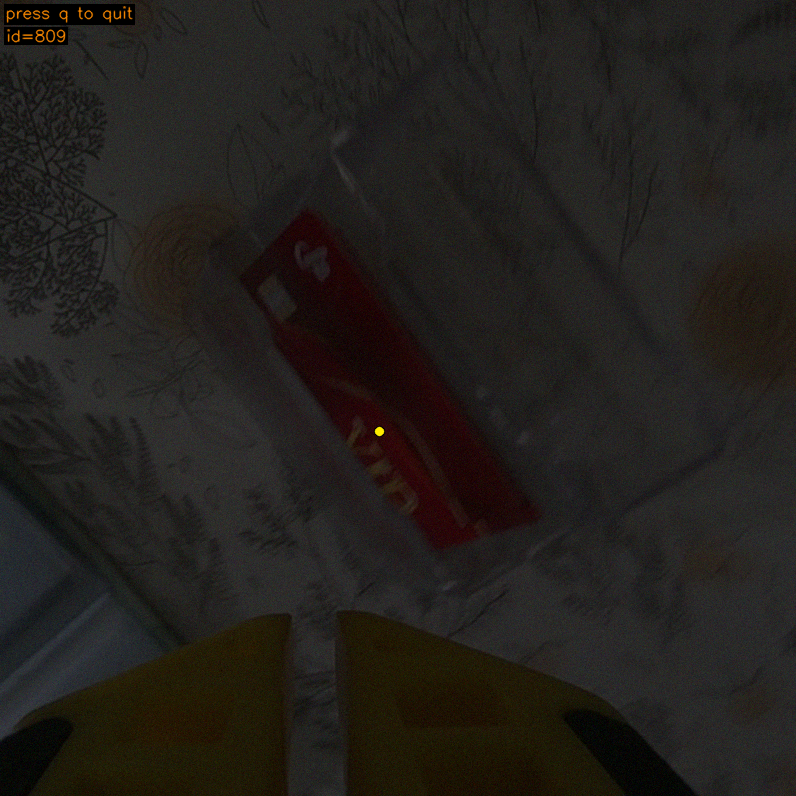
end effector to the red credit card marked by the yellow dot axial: 8 cm
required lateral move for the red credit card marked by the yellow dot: right
